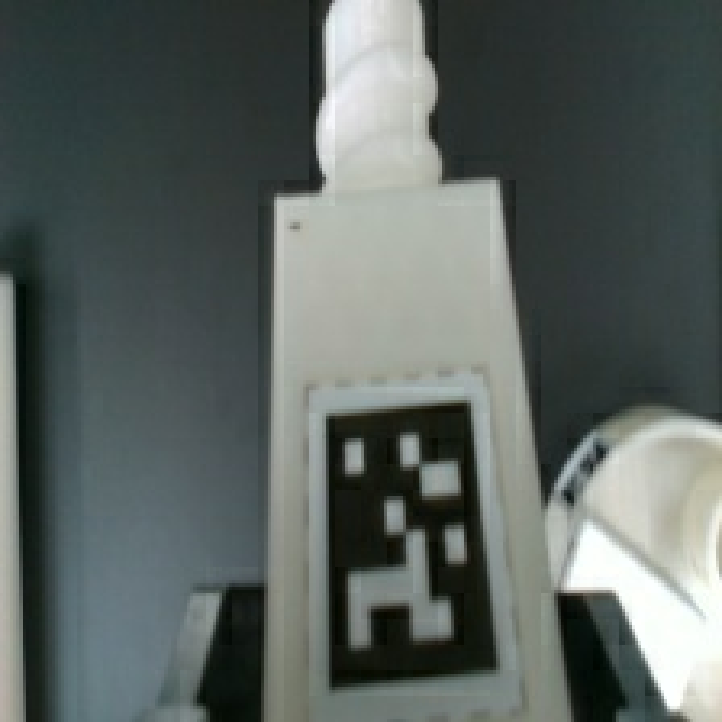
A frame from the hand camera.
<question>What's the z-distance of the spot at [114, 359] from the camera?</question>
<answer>9.9 in</answer>
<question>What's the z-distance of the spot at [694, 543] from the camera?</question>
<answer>8.4 in</answer>
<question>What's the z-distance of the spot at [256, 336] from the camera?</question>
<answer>9.6 in</answer>
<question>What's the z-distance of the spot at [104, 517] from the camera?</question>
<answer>9.9 in</answer>
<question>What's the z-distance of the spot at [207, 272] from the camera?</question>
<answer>9.7 in</answer>
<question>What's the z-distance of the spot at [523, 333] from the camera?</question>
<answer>9.1 in</answer>
